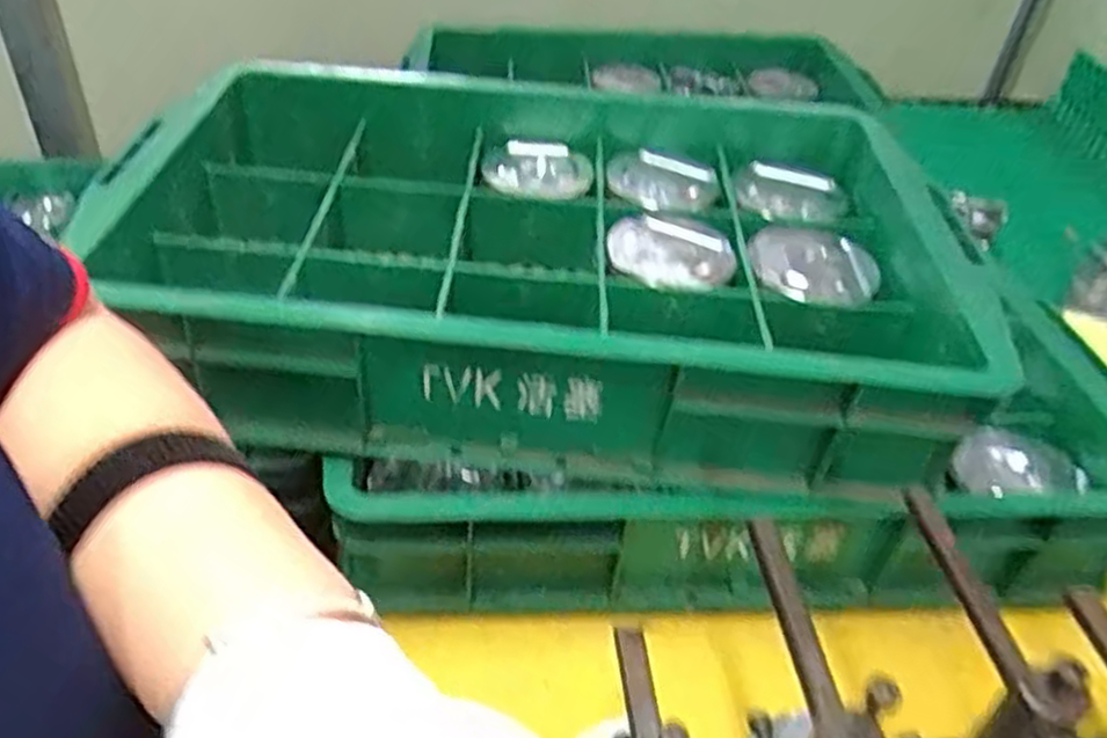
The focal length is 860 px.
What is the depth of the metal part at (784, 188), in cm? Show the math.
Edge pixels: (734, 185), (848, 203)
Physical span ≈ 8.4 cm
Span in pixels = sqrt((848 - 734)^2 + (203 - 185)^2) = 115 px
Depth = focal length * physical span / span in pixels = 860 * 8.4 / 115 = 62.8 cm
